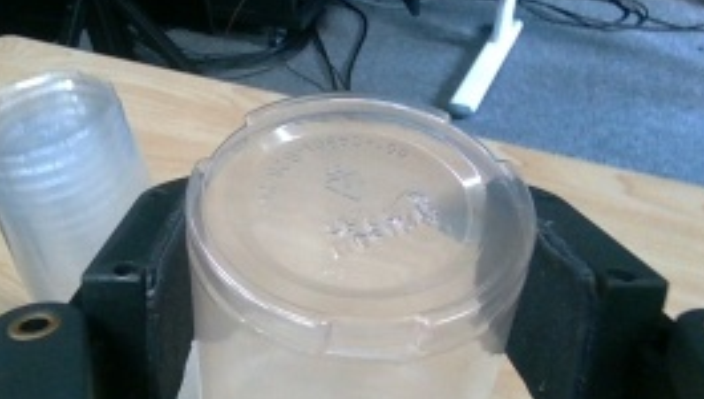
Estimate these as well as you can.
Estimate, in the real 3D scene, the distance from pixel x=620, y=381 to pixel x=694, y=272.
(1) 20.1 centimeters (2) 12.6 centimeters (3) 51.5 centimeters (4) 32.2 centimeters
4

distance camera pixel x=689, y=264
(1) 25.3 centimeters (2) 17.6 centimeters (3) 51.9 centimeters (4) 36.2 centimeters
4

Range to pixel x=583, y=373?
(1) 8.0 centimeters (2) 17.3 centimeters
1

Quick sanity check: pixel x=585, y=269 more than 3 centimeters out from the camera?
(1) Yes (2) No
1

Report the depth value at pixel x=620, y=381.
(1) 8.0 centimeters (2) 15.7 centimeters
1

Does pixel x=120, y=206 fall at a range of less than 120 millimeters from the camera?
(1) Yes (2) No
2

